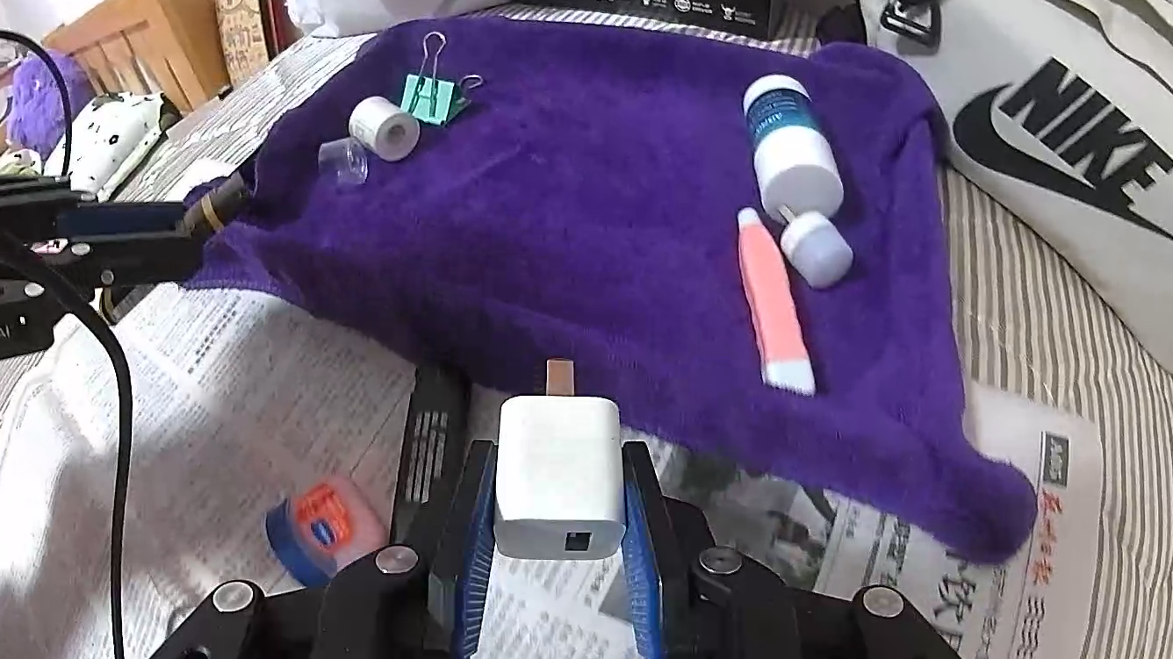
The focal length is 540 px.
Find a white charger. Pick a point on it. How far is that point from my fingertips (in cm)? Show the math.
Where the fingertips would meet: pixel (563, 468), depth ~ 12.9 cm
White charger: pixel (559, 492), depth ~ 10.1 cm
Forward = object depth - fingertip depth = 10.1 - 12.9 = -2.8 cm
Right of the fingertips ~ -0.1 cm
Down from the fingertips ~ -0.3 cm
Distance = sqrt(forward**2 + right**2 + down**2) = sqrt((-2.8)**2 + (-0.1)**2 + (-0.3)**2) = 2.8 cm
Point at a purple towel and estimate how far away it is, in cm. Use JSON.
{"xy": [570, 219], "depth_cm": 23.4}
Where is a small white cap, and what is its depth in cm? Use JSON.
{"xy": [813, 243], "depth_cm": 18.6}
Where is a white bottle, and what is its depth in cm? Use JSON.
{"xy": [799, 180], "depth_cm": 19.7}
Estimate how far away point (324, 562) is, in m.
0.141
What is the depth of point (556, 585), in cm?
15.1
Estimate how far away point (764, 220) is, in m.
0.221
